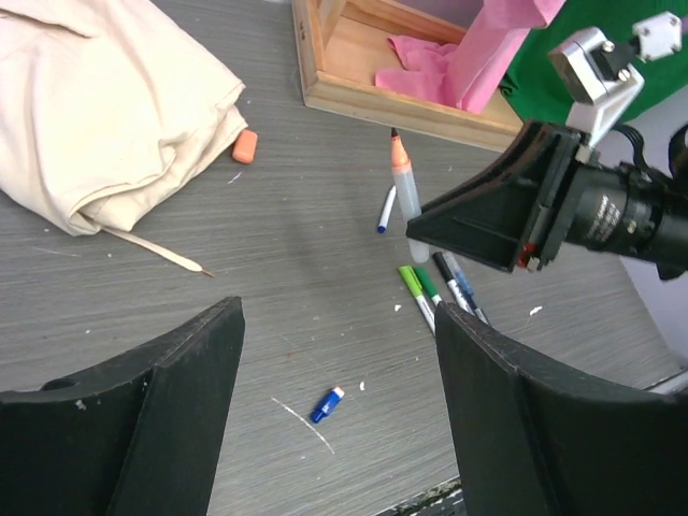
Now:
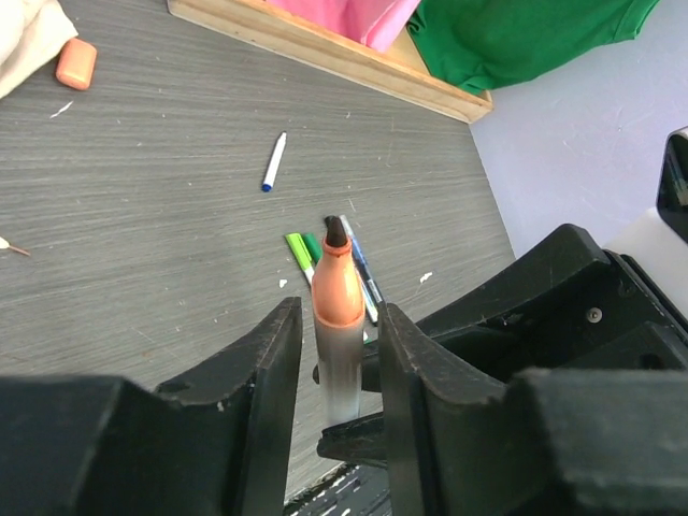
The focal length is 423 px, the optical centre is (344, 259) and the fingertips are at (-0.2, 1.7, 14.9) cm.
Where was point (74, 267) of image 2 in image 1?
[241, 286]
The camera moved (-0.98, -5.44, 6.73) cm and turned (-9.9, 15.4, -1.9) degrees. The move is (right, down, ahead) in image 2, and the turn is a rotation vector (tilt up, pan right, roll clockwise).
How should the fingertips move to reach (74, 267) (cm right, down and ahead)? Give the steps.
Match in image 1: (241, 286)
Lens distortion: small
Corrected for the turn = (241, 286) rotated by (9.9, -15.4, 1.9) degrees = (108, 205)
Disparity in y = 205 - 267 = -62 px
Pixels from centre = 205 - 259 = -54 px
Depth = (focal length · move down - pixels from centre · move ahead) / disparity = (423 · (-5.44) - (-54) · 6.73) / (-62) = (-2301.12 - (-363.42)) / (-62) = -1937.7 / (-62) = 31.3 cm
Right of the camera ≈ -20.2 cm
Down from the camera ≈ 0.5 cm
Offset = (right, down, depth) - fingertips = (-20.2, 0.5, 31.3) - (-0.2, 1.7, 14.9) = (-20.0, -1.2, 16.4) cm
Is that point where the fingertips would close? no
